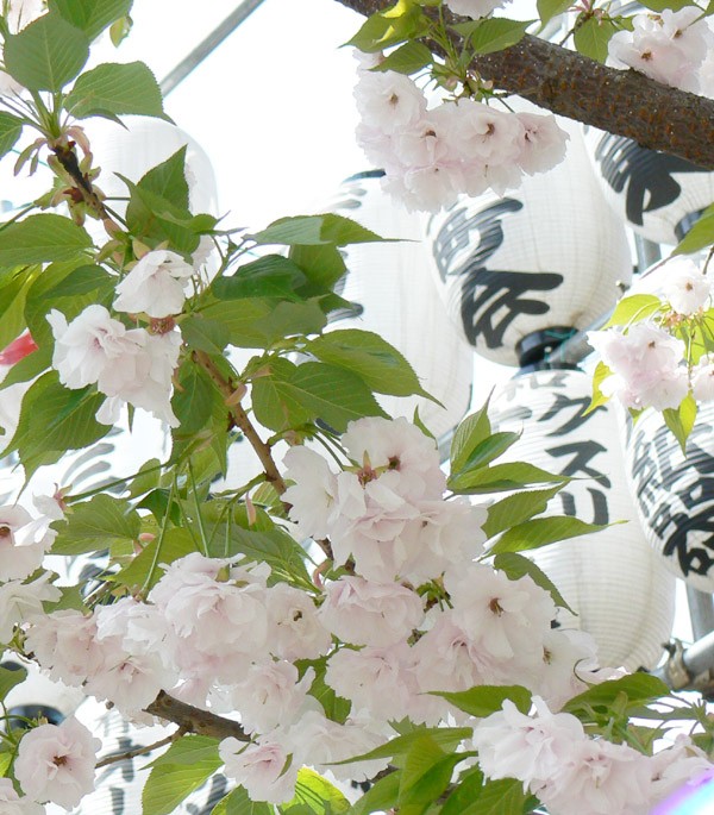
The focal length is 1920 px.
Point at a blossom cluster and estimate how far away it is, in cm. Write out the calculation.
Location: (448, 142)
Edge pixels: (359, 125), (559, 161)
Span in pixels = sqrt((559 - 359)^2 + (161 - 125)^2) = 203 px
True span ≈ 13.1 cm
Depth = focal length * true span / span in pixels = 1920 * 13.1 / 203 = 123.9 cm
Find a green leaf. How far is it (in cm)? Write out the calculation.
Location: (412, 739)
Edge pixels: (334, 762), (471, 728)
Span in pixels = sqrt((471 - 334)^2 + (762 - 728)^2) = 141 px
True span ≈ 7.2 cm
Depth = focal length * true span / span in pixels = 1920 * 7.2 / 141 = 98.0 cm
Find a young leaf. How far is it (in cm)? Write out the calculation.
Location: (543, 533)
Edge pixels: (490, 547), (606, 524)
Span in pixels = sqrt((606 - 490)^2 + (547 - 524)^2) = 118 px
True span ≈ 6.9 cm
Depth = focal length * true span / span in pixels = 1920 * 6.9 / 118 = 112.3 cm
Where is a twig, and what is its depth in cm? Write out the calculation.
Location: (243, 421)
Edge pixels: (200, 351), (285, 490)
Span in pixels = sqrt((285 - 200)^2 + (490 - 351)^2) = 163 px
True span ≈ 9.2 cm
Depth = focal length * true span / span in pixels = 1920 * 9.2 / 163 = 108.4 cm
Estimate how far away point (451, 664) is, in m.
1.032
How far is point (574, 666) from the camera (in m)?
1.065
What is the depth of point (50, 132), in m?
1.086
